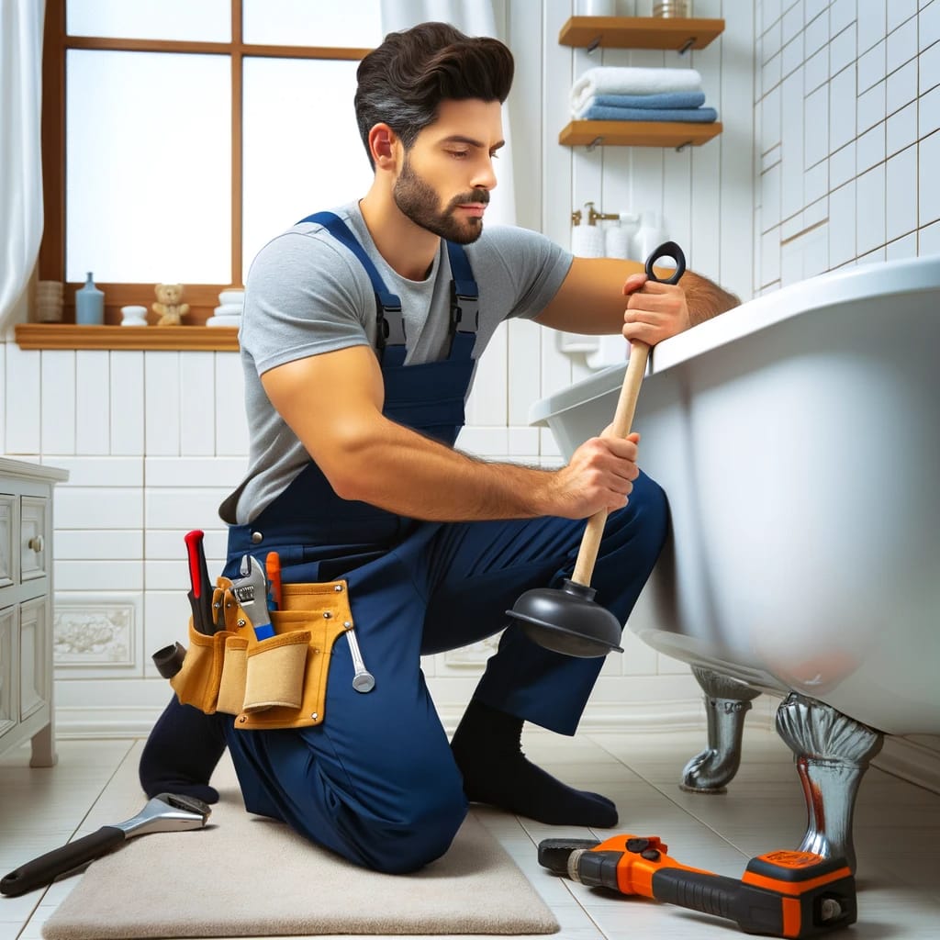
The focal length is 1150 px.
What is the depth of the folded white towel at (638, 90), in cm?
266.8
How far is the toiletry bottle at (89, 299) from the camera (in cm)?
271.3
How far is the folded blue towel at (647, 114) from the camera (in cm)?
267.8
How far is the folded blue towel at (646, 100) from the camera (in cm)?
267.4
